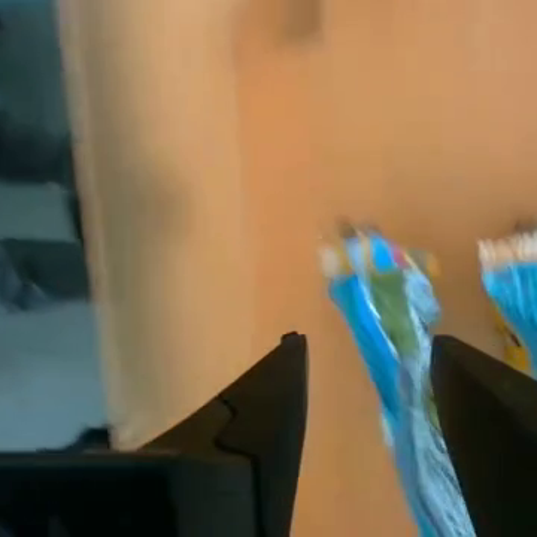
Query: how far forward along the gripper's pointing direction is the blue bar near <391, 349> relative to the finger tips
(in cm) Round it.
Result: 2
